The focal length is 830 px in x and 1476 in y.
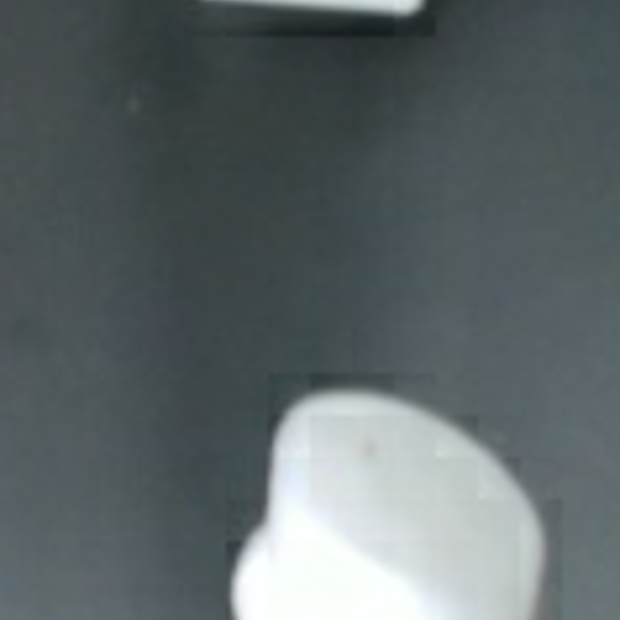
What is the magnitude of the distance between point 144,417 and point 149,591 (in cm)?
1.9

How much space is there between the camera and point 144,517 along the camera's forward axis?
14.4 centimetres

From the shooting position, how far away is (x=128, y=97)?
0.422 ft

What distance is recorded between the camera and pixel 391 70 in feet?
0.41

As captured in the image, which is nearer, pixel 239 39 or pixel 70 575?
pixel 239 39

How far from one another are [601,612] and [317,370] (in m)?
0.05

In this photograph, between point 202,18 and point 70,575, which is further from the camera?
point 70,575

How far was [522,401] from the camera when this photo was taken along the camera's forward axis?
0.14 metres

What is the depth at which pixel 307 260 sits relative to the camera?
133 millimetres

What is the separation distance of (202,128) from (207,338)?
20mm

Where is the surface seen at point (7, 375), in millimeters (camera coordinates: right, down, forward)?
(-51, 6, 139)

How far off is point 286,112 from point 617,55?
0.159 ft

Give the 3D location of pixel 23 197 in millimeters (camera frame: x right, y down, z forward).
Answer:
(-46, -10, 133)

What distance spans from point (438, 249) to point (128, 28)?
2.03 inches

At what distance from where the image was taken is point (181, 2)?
12.5 centimetres

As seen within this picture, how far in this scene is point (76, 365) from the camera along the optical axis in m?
0.14

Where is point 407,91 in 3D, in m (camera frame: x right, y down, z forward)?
(0.015, -0.018, 0.126)

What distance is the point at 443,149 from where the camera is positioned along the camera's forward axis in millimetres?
128

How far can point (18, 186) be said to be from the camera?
0.435 feet
